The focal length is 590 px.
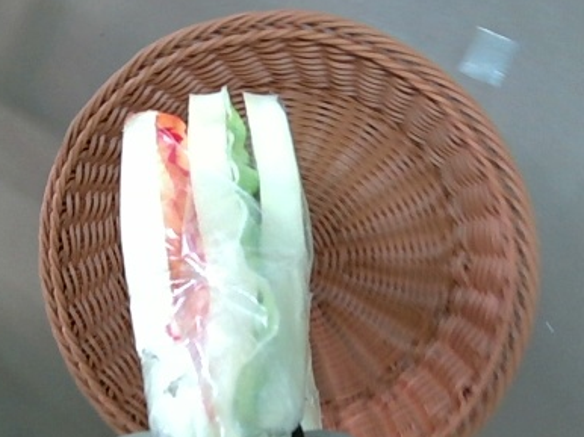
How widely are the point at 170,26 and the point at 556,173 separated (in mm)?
267

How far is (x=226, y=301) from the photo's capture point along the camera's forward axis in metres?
0.118

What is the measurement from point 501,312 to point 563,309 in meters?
0.072

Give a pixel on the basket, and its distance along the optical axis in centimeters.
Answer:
(421,272), 37.9 centimeters

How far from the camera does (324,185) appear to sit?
0.377 metres

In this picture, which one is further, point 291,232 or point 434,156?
point 434,156

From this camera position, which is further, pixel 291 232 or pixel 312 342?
pixel 312 342

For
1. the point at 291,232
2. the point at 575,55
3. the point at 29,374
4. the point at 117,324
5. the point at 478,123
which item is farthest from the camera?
the point at 29,374

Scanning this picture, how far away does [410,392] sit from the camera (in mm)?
375

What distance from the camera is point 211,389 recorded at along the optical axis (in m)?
0.112

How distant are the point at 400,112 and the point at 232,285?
25.9 cm

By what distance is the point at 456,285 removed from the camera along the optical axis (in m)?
0.376

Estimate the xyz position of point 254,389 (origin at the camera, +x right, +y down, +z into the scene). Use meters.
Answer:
(-0.007, 0.033, 0.114)

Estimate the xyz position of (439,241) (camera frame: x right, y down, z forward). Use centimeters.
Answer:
(9.3, 1.4, 37.6)

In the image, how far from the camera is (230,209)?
128 mm

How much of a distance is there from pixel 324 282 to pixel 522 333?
122 mm

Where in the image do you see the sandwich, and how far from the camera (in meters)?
(217, 301), 0.118 meters

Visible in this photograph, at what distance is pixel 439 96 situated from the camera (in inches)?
12.46

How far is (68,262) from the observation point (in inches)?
14.53
